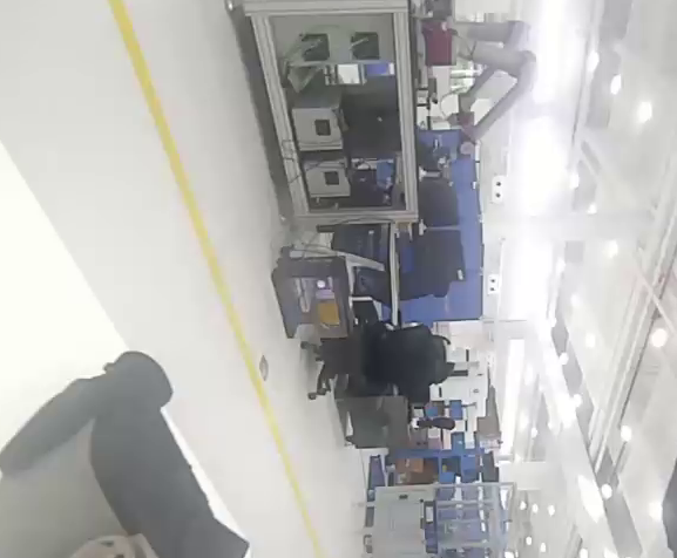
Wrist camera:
Is it the case that point column 594, row 262 is closer to the camera than point column 480, row 504? Yes or no? no
If I'm looking through this camera, how far away is point column 215, row 458? 228cm
Tell me the distance between point column 594, row 262 and point column 482, row 538. 381cm
depth from camera for point column 482, row 538 538cm
From the camera, how far is point column 445, row 33? 345cm
Estimate, in the real 3D scene, the distance from point column 445, row 33 to point column 408, row 190. 95cm
